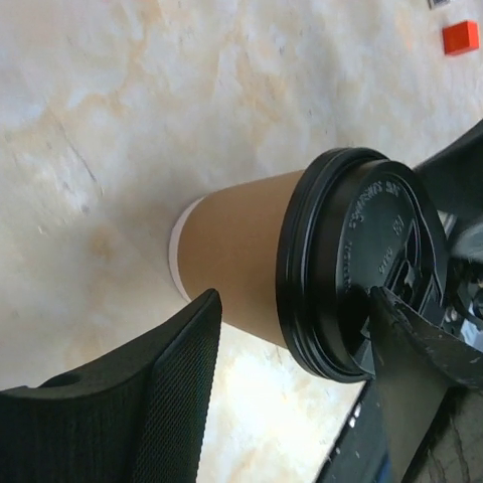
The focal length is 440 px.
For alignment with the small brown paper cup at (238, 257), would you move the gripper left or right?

Left, that's it.

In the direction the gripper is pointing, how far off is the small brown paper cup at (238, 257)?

About 18 mm.

